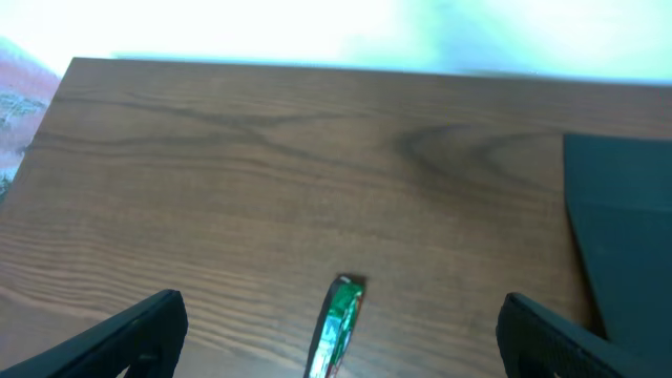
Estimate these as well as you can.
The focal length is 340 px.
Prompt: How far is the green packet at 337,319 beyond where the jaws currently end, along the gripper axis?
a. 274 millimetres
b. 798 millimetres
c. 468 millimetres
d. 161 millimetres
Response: d. 161 millimetres

